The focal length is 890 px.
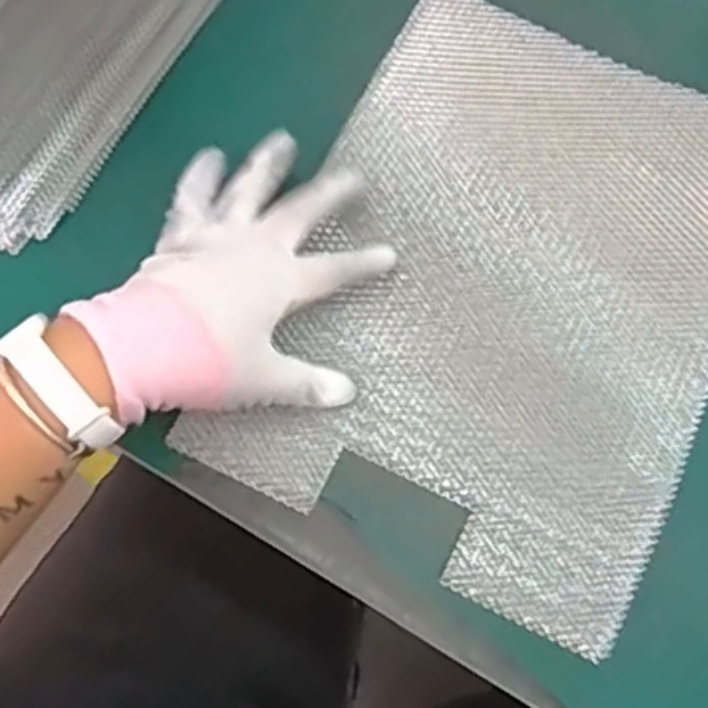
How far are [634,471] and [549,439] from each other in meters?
0.046

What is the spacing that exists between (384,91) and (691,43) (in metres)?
0.200

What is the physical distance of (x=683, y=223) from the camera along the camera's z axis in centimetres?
50.6

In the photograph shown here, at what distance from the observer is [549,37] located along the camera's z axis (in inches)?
21.77

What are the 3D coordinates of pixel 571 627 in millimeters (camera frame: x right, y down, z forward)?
(109, 137, 439)

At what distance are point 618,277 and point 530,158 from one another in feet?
0.295

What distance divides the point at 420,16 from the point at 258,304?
22.6cm

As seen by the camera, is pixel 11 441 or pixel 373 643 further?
pixel 373 643

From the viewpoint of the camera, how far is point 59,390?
39.7 cm

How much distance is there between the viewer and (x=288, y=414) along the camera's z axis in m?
0.479

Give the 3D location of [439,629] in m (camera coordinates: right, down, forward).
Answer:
(0.044, 0.140, 0.446)

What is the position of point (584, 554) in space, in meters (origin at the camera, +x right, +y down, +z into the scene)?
(0.117, 0.102, 0.447)

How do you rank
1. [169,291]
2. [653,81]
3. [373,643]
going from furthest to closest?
[373,643] > [653,81] > [169,291]

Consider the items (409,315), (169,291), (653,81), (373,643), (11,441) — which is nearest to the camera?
(11,441)

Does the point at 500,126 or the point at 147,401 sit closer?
the point at 147,401

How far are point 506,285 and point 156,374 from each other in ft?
0.669

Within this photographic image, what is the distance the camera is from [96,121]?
511 millimetres

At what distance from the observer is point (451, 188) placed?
52.2 centimetres

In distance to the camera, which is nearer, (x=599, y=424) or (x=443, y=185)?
(x=599, y=424)

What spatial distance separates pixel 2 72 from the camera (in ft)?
1.421

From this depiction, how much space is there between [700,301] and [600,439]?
0.101 m

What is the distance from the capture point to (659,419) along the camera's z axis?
469 mm

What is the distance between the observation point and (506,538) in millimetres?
453
